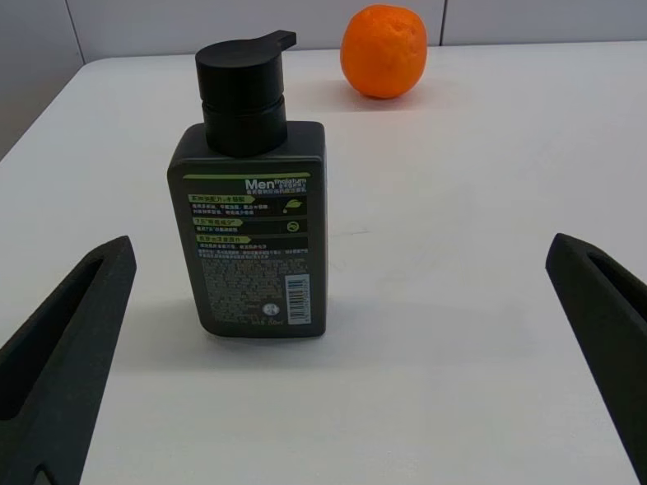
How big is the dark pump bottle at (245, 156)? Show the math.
Physical size ≈ 13.7 cm
Opposite edges: (244, 39), (249, 336)
Size in pixels = √((249 − 244)² + (336 − 39)²) = 297 px
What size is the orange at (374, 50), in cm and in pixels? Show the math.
Physical size ≈ 7.3 cm
Opposite edges: (341, 45), (426, 58)
Size in pixels = √((426 − 341)² + (58 − 45)²) = 86 px
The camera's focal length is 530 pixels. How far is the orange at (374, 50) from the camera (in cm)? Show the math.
Distance = focal length × physical size / size in pixels = 530 × 7.3 / 86 = 45.0 cm
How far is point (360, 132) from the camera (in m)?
0.439
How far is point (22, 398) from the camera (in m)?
0.082
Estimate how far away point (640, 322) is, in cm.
8.8
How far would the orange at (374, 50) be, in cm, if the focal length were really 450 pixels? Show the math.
Distance = focal length × physical size / size in pixels = 450 × 7.3 / 86 = 38.2 cm
